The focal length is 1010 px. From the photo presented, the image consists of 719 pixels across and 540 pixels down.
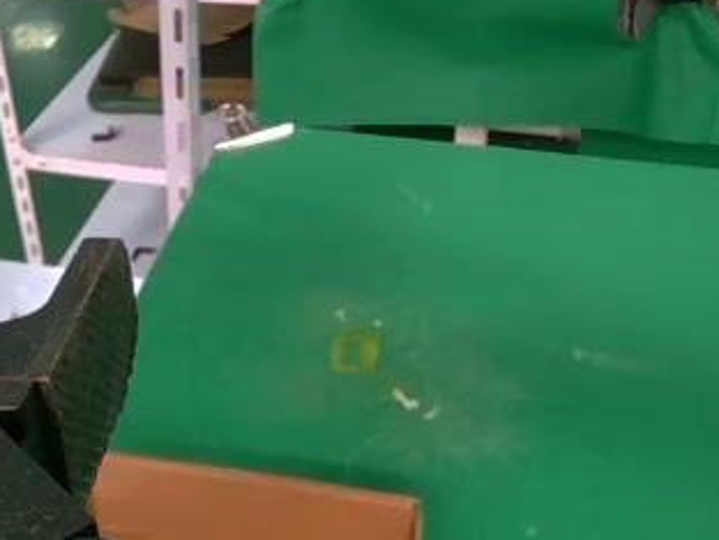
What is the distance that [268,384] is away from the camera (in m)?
0.663

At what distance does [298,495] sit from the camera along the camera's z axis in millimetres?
528

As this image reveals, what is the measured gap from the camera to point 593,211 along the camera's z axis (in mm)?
832

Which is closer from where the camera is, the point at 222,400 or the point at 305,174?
the point at 222,400

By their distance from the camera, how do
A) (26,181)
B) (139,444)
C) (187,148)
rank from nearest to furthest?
(139,444), (187,148), (26,181)

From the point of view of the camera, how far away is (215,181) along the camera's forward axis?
847 mm

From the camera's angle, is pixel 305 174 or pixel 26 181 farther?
pixel 26 181

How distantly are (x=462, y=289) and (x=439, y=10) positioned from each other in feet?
2.278

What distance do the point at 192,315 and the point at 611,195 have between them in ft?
1.222

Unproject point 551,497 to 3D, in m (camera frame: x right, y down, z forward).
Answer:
(0.114, 0.133, 0.598)

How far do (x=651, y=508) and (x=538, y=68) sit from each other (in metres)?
0.886

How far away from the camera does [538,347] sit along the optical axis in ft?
2.288

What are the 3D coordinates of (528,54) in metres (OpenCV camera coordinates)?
(0.233, -0.298, 1.360)

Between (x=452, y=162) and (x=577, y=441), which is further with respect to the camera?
(x=452, y=162)

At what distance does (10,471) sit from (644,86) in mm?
1367

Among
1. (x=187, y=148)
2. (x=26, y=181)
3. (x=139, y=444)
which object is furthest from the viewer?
(x=26, y=181)

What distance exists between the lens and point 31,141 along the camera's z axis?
1746 millimetres

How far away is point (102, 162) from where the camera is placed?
1702 mm

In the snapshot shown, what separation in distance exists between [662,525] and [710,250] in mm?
286

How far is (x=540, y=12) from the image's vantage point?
1.323 meters

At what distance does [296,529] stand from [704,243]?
0.436 metres

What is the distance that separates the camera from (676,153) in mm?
1329

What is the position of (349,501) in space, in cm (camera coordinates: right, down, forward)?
(-0.5, 11.8, 52.3)
